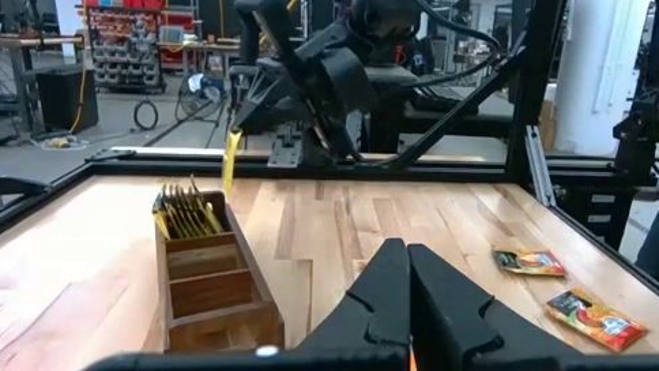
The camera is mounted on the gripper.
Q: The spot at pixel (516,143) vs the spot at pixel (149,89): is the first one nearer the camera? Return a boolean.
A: True
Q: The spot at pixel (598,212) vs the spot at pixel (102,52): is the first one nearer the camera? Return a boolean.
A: True
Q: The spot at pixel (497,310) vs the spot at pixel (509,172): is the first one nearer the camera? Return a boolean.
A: True
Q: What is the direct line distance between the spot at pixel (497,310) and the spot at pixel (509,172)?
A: 37.3 inches.
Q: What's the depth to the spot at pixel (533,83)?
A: 34.1 inches.
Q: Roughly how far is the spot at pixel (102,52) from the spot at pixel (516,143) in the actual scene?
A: 185.2 inches.
